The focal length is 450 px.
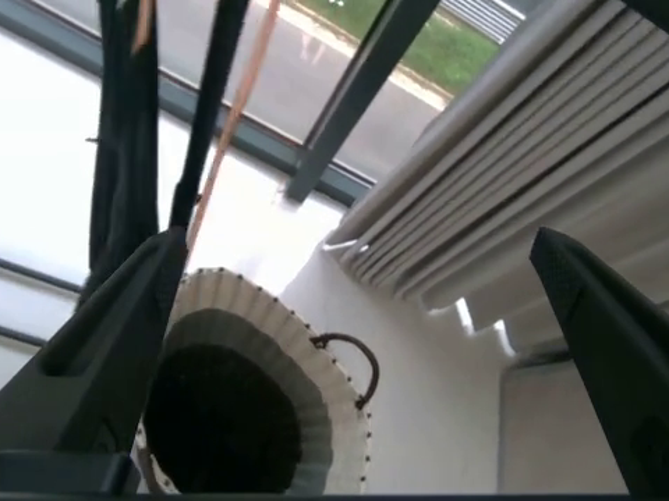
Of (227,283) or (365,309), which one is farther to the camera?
(365,309)

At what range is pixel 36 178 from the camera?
1.309 meters

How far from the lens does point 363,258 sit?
61.25 inches

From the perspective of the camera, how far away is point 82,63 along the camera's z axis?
1.441 metres

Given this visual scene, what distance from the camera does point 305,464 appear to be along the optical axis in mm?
1189

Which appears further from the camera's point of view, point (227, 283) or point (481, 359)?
point (481, 359)

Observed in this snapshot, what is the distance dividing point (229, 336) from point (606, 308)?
95.9 centimetres

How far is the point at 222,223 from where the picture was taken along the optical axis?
1476 mm

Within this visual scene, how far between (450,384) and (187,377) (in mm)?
1002

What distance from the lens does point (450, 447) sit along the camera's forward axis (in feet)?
5.354

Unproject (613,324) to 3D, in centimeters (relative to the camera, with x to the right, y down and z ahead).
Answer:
(11.4, 3.0, 18.5)

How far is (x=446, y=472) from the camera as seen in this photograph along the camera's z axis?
159.1 centimetres

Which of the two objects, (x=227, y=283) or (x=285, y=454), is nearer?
(x=227, y=283)

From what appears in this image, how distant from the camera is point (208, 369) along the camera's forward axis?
119.5 centimetres

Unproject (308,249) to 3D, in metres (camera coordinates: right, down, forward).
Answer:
(-0.091, -0.003, 1.584)

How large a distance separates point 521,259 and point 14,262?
1416 millimetres

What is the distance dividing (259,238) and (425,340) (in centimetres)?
73.8

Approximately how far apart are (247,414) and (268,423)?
66mm

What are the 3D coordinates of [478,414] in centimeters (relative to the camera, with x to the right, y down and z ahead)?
(54.8, 62.3, 172.7)

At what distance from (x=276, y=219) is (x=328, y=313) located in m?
0.371

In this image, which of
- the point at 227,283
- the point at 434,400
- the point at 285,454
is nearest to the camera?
the point at 227,283

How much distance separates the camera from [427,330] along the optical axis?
5.711ft

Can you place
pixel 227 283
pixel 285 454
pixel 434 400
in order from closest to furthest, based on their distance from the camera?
pixel 227 283 → pixel 285 454 → pixel 434 400
